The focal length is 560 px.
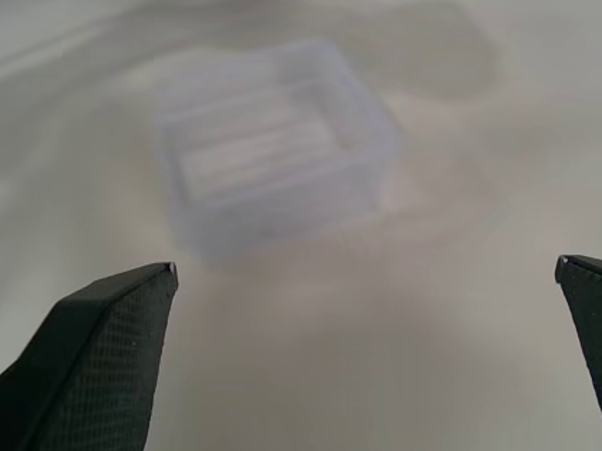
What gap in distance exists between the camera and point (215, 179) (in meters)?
0.302

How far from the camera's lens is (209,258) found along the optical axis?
264 millimetres

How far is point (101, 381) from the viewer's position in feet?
0.232

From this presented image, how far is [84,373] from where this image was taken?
6.7cm

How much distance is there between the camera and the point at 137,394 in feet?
0.275

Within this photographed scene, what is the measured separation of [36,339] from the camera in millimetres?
71

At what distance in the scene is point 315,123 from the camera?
0.322 m

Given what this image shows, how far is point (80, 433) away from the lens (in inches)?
2.55

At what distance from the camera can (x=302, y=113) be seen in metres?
0.329
